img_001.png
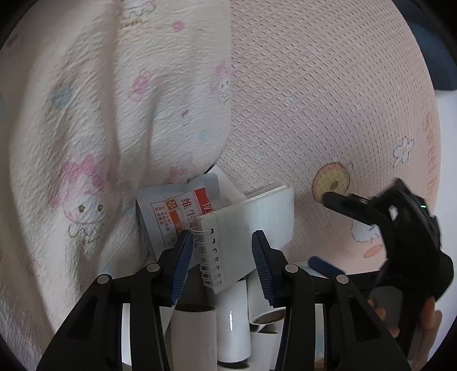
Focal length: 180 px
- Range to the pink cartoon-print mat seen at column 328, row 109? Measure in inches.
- approximately 5.9 inches
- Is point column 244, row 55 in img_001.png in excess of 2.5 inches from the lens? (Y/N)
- Y
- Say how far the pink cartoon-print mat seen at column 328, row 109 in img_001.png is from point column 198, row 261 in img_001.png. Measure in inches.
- approximately 7.6 inches
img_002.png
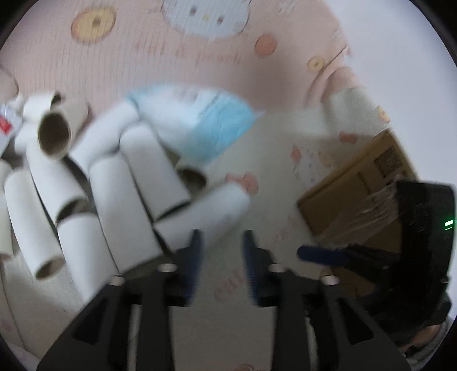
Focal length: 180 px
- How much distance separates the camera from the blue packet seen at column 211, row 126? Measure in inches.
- approximately 6.2 inches
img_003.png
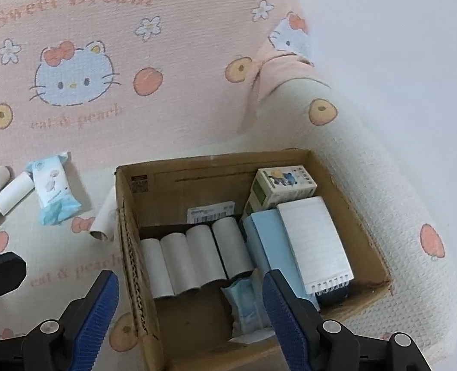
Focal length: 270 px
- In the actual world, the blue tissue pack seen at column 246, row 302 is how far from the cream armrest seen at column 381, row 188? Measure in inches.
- approximately 9.9 inches
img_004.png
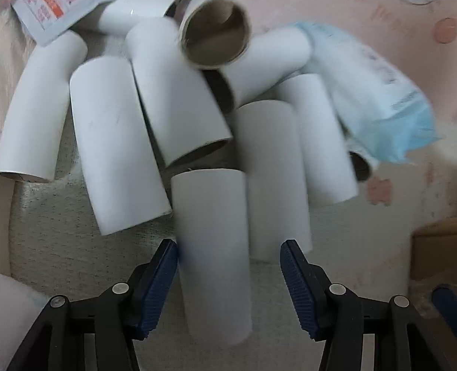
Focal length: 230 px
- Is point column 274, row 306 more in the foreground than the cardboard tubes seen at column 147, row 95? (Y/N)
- N
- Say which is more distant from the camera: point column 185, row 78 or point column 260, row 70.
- point column 260, row 70
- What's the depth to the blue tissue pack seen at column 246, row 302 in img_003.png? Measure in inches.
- approximately 14.0 inches
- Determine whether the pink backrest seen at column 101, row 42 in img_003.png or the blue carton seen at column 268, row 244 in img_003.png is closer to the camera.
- the blue carton
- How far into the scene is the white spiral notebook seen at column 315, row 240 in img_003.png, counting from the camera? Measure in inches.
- approximately 13.5 inches
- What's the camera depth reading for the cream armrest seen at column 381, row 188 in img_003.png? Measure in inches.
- approximately 12.9 inches
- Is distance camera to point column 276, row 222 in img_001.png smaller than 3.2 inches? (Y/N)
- N
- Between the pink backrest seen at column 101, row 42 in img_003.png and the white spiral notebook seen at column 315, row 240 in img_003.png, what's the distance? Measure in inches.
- approximately 21.2 inches
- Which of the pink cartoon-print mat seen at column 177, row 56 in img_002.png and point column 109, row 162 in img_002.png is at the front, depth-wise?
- point column 109, row 162 in img_002.png
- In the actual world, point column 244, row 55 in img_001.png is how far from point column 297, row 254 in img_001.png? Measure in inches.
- approximately 11.9 inches
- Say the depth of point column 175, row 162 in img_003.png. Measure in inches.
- approximately 13.7 inches
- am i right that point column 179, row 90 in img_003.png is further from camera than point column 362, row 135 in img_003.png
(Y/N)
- Y
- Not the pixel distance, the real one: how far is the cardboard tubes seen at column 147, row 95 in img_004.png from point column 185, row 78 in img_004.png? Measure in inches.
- approximately 0.9 inches
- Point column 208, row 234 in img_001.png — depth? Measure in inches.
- approximately 4.6 inches
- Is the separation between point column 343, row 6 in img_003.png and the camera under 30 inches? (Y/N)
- Y
